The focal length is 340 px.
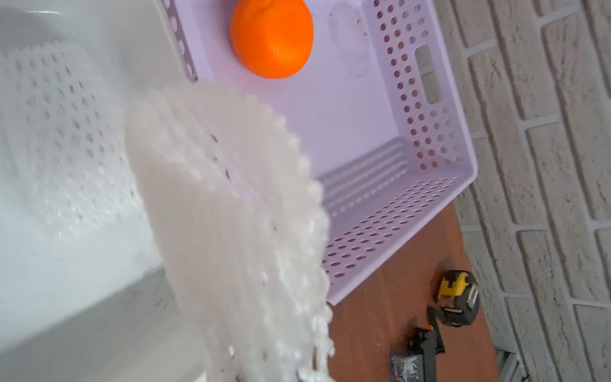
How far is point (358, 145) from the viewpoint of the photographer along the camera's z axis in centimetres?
42.7

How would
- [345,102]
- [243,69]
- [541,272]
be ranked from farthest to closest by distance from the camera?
1. [541,272]
2. [345,102]
3. [243,69]

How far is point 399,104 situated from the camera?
1.536 ft

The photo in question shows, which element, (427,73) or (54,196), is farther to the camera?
(427,73)

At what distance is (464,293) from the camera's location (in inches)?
19.94

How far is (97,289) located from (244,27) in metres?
0.213

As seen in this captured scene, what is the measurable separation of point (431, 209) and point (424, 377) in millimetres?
197

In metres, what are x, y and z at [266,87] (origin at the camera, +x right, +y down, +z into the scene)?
(-0.040, -0.097, 0.337)

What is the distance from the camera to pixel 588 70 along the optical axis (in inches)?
18.09

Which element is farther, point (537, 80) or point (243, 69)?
point (537, 80)

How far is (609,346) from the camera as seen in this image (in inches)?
22.13

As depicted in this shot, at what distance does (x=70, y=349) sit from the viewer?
0.659ft

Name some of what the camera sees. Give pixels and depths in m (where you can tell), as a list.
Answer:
- white foam net [228,210]
- yellow tape measure [455,290]: 0.502 m

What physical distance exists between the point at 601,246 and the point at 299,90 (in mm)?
469

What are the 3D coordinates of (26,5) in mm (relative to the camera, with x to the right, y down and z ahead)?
(-174, -108, 191)

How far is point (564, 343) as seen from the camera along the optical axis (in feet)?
1.982

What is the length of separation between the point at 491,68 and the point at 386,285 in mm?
337

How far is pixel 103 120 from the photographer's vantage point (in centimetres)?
21.9
